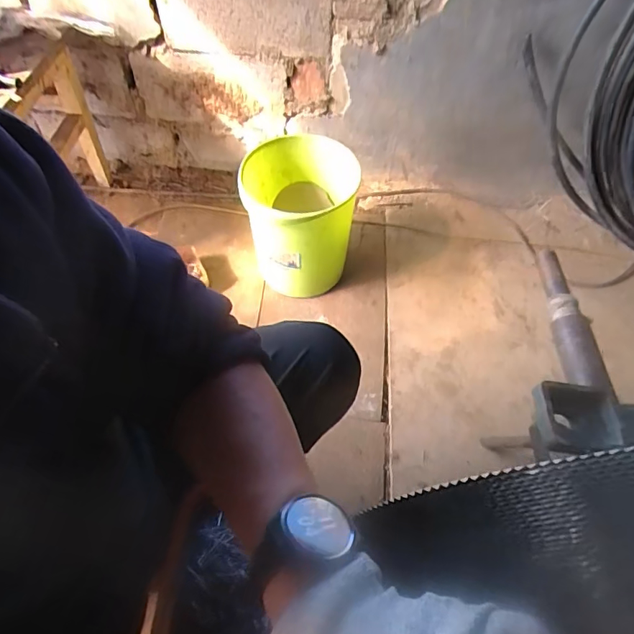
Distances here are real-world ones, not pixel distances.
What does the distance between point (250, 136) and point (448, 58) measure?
1.598 ft

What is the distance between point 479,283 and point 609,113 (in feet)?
1.441

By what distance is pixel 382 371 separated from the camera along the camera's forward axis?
102.4 centimetres

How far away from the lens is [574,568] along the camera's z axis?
0.869 feet

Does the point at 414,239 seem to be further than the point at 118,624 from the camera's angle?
Yes

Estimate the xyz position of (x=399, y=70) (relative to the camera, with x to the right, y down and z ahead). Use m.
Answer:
(0.173, -0.517, 1.017)

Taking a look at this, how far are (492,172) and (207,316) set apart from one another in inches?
40.66

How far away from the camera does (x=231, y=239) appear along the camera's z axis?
3.897 ft

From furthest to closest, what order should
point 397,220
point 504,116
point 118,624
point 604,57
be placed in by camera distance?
point 397,220 > point 504,116 > point 604,57 > point 118,624

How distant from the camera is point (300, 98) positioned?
1105 mm

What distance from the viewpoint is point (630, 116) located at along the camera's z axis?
1.002 metres

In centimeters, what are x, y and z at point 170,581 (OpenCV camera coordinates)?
(-14.0, 25.4, 46.4)

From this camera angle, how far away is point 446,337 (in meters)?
1.049

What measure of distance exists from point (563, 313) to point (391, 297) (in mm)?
491

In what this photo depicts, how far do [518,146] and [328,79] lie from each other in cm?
47.0

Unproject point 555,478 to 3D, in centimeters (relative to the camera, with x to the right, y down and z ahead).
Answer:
(14.1, 9.6, 28.7)

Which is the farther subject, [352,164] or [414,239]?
[414,239]

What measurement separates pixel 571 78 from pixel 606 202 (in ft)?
0.990

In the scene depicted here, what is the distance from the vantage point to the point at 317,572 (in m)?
0.274

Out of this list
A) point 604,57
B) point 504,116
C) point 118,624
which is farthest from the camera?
point 504,116

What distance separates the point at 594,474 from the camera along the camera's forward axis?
10.91 inches

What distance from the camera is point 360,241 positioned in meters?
1.210

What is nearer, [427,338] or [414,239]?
[427,338]
